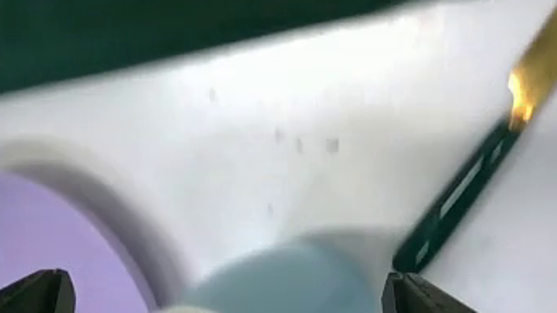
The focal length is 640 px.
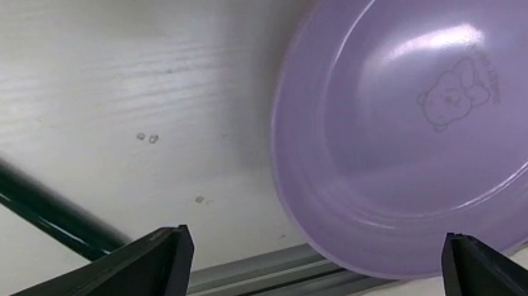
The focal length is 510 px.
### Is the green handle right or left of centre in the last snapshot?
left

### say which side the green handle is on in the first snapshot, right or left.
right

